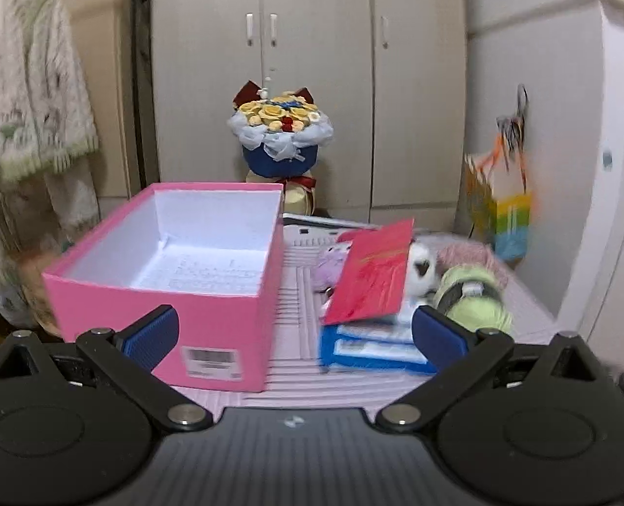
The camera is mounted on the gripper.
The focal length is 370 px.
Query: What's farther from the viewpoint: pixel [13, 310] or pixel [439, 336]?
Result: Pixel [13, 310]
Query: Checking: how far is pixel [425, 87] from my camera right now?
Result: About 108.7 cm
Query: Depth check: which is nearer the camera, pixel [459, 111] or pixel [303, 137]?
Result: Pixel [303, 137]
